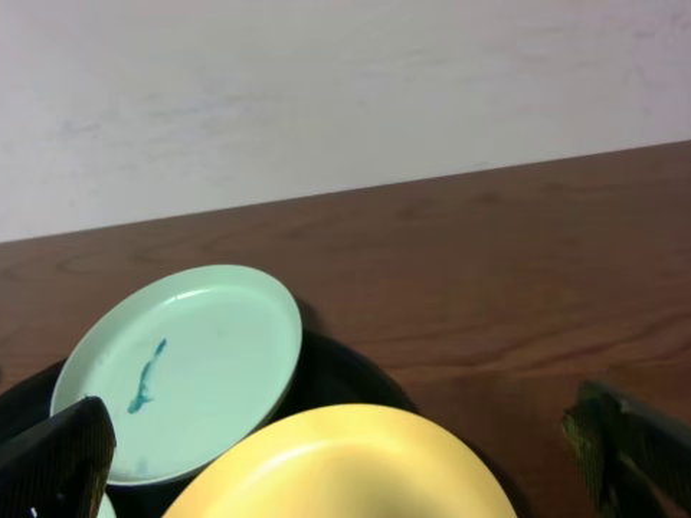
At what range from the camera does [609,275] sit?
1.267ft

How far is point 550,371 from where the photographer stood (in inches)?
12.25

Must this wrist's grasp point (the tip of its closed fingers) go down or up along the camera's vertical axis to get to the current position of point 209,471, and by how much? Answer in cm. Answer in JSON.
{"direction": "down", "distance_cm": 8.4}

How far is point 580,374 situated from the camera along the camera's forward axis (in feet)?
1.00

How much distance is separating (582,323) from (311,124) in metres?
0.38

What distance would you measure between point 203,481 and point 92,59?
1.664 feet

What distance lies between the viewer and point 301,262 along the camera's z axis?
1.586ft

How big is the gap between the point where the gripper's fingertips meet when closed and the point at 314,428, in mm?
186

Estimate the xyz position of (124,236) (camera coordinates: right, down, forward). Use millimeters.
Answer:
(-299, -30, 618)

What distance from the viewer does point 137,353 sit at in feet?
1.25

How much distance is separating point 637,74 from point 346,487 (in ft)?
1.83

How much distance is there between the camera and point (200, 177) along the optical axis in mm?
612

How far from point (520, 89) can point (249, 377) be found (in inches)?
17.80

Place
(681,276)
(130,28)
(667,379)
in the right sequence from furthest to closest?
(130,28) > (681,276) > (667,379)

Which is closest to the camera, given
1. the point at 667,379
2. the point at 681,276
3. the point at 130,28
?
the point at 667,379

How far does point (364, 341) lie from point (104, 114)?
1.476 ft

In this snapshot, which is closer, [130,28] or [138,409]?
[138,409]

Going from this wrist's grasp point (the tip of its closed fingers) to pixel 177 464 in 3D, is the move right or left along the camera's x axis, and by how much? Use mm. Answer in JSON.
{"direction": "left", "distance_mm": 101}

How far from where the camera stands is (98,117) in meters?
0.57

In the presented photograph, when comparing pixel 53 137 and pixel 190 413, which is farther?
pixel 53 137

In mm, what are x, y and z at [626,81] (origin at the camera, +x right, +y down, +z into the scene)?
(326, -206, 548)

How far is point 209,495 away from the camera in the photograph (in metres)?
0.25

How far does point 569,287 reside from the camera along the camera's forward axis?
1.253 ft

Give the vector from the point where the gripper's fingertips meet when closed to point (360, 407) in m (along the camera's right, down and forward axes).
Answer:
(0.012, 0.050, 0.172)

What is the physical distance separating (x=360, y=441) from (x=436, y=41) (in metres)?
0.45

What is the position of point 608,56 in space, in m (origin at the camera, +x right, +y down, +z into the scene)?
(0.297, -0.229, 0.535)

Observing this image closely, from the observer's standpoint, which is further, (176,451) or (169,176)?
(169,176)
